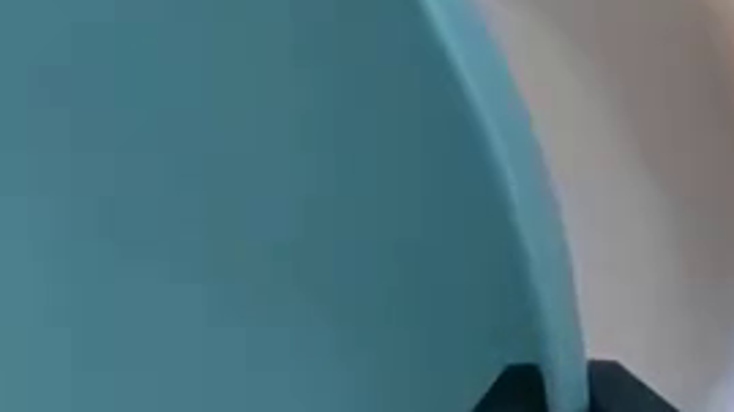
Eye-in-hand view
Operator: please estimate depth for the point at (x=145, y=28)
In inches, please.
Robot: 5.0
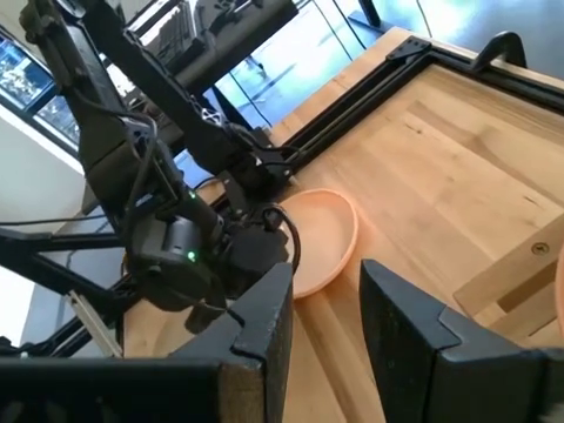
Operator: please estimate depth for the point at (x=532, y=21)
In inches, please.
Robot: 69.8
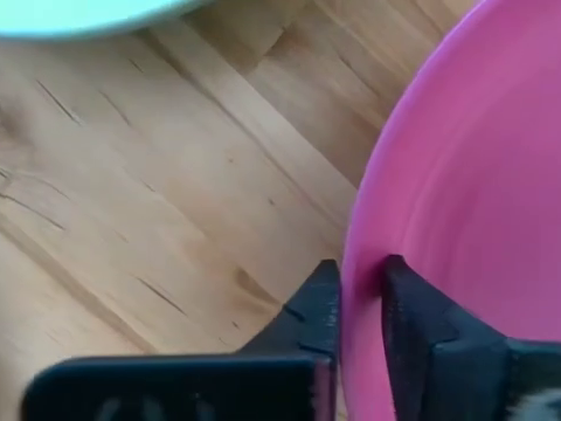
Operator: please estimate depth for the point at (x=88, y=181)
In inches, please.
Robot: 5.1
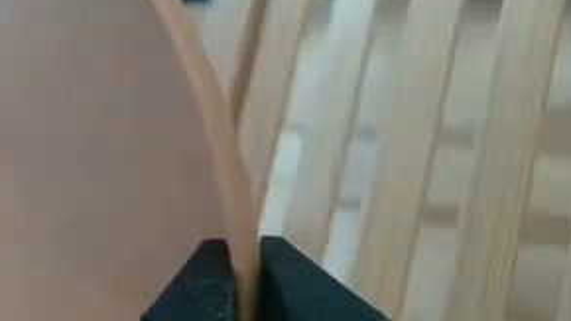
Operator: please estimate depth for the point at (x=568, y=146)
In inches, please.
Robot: 13.2
